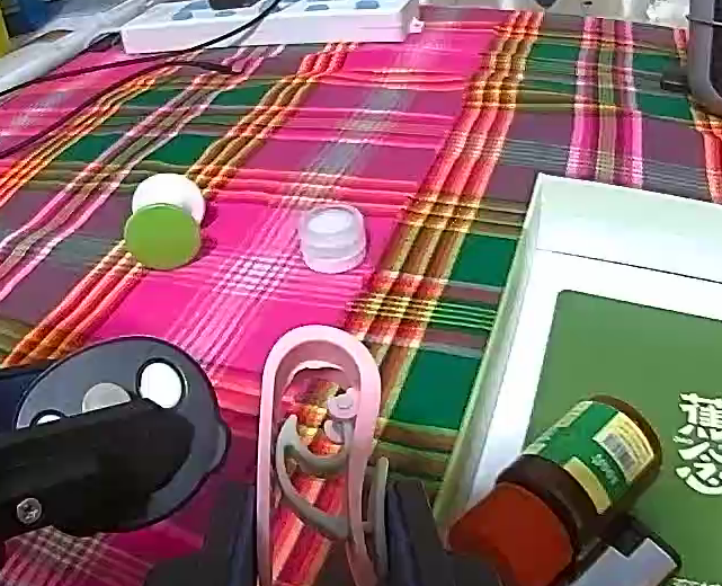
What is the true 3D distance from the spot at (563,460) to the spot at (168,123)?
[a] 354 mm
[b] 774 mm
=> [a]
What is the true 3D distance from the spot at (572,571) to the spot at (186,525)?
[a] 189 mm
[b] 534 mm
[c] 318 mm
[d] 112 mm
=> [d]
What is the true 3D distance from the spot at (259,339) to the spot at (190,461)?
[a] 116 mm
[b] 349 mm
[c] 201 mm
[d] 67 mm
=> [a]
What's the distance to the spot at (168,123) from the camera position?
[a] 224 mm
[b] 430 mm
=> [b]
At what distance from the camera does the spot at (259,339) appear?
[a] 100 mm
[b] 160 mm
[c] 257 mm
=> [c]
